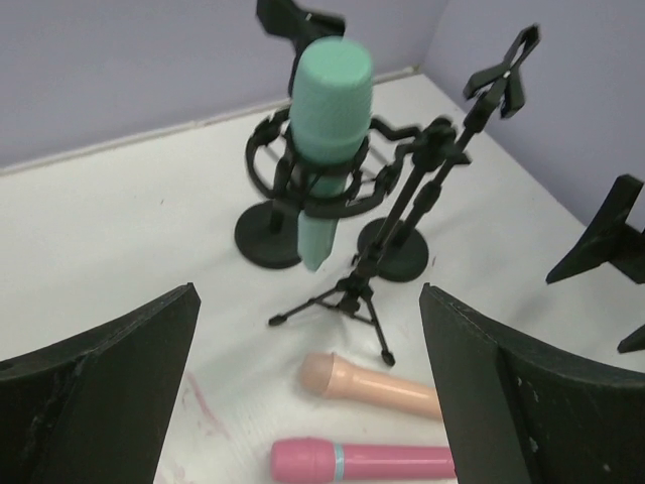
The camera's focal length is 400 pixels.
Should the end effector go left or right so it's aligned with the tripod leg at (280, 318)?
left
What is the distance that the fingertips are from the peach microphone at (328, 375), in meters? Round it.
about 0.31 meters
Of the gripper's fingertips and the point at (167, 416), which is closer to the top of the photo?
the gripper's fingertips
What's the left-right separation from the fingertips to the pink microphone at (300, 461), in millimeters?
left 17 millimeters
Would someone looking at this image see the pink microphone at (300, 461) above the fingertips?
no
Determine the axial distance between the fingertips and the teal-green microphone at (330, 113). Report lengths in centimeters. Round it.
about 10 centimeters
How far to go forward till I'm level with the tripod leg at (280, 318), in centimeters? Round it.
about 16 centimeters
